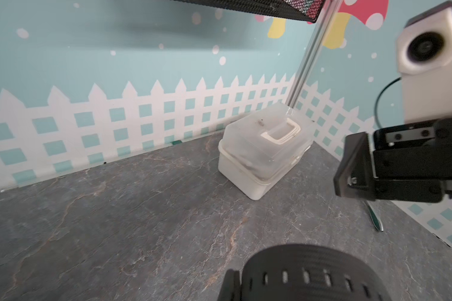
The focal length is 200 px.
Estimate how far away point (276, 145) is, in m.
0.450
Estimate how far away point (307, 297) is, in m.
0.063
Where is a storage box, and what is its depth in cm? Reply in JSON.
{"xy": [264, 144], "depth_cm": 44.3}
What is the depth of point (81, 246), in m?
0.332
